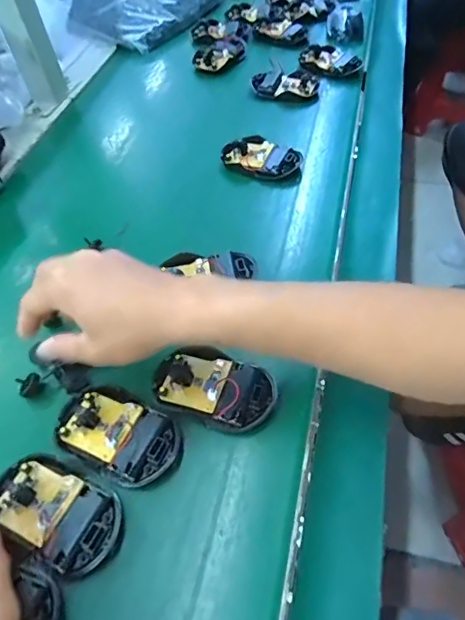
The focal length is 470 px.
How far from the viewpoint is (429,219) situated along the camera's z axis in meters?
1.53

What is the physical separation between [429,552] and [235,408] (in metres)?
0.83

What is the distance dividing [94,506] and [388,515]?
2.744 feet

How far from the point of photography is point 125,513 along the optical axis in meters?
0.34

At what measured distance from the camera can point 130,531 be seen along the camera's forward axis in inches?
13.17

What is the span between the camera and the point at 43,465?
348mm

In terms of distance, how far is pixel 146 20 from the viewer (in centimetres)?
74.6

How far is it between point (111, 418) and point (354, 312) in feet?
0.65

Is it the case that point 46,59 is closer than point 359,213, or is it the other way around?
point 359,213

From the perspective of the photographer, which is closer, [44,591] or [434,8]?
[44,591]

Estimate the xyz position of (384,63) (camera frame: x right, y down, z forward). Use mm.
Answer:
(224, -363, 660)

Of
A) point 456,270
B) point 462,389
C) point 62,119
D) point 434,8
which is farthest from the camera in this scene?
point 434,8

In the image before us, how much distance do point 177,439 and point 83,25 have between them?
2.492ft

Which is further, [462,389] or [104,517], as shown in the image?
[104,517]

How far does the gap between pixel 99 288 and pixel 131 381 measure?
105mm

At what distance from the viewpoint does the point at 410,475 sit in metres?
1.00

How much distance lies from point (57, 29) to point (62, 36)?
11 mm

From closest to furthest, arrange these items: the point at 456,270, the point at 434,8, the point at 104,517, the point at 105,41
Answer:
the point at 104,517 → the point at 105,41 → the point at 456,270 → the point at 434,8

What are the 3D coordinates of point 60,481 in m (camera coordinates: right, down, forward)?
(-0.120, 0.119, 0.339)

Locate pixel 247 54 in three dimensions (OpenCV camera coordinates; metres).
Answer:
(0.023, -0.398, 0.708)

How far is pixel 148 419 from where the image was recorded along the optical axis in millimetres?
356

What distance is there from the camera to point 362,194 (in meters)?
0.50

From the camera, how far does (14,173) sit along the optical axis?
581mm
